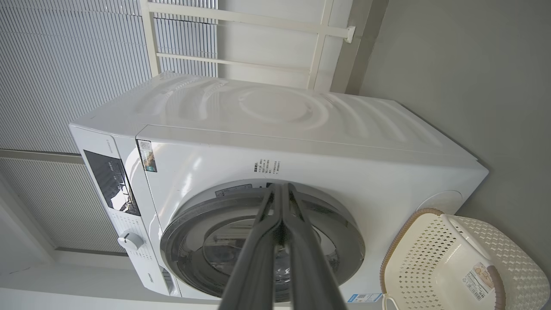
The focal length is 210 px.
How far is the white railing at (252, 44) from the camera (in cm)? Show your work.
Actual span ~ 84.9 cm
Endpoints: (146, 44), (323, 44)
Apparent span = 323 - 146 = 177 px
Depth = focal length * actual span / apparent span = 210 * 84.9 / 177 = 100.7 cm
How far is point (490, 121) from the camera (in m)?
0.425
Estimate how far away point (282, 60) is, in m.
1.104
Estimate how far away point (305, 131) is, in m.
0.447
